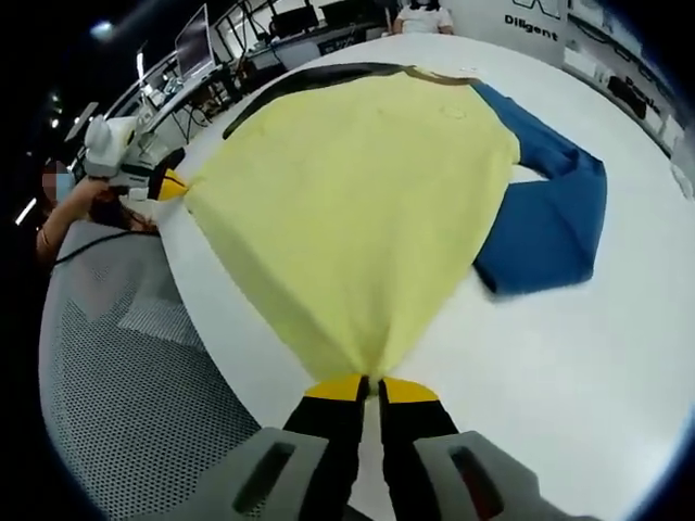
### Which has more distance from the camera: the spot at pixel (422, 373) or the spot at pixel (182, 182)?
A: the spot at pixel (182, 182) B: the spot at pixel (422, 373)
A

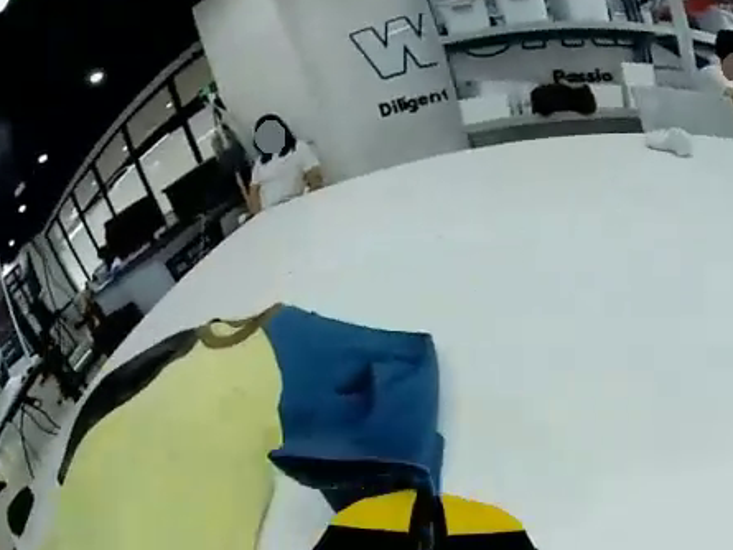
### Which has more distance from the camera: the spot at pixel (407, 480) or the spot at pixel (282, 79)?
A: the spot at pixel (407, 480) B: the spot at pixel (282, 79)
B

